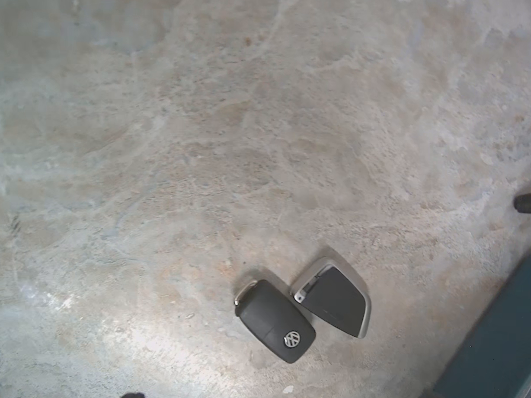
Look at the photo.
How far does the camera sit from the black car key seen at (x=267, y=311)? 20.0 centimetres
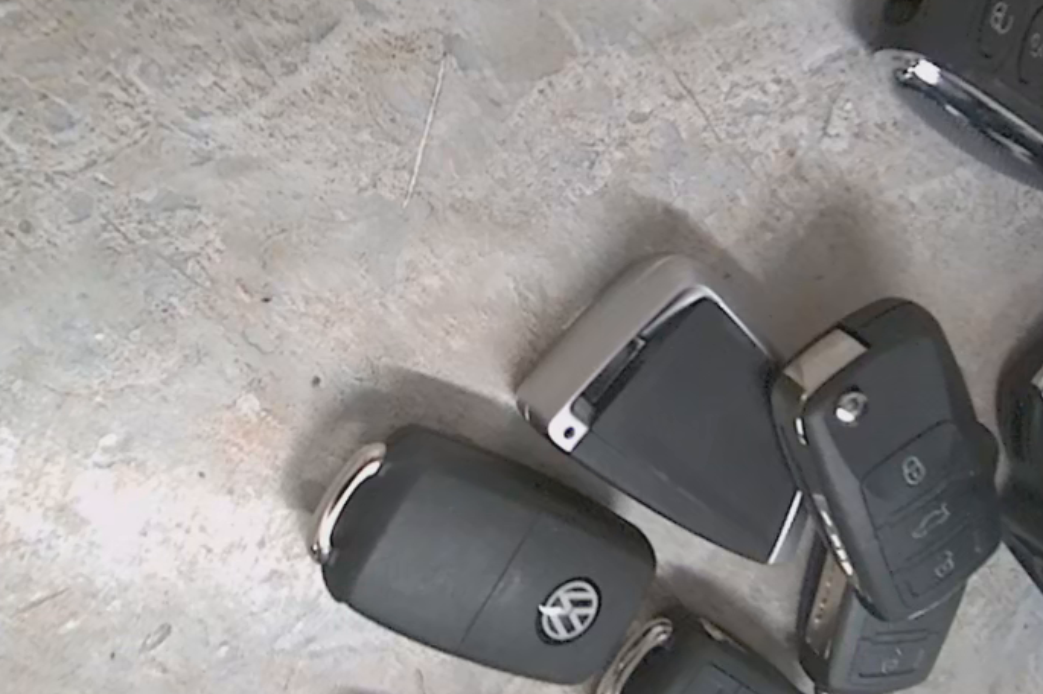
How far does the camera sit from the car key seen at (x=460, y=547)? 17.4 centimetres
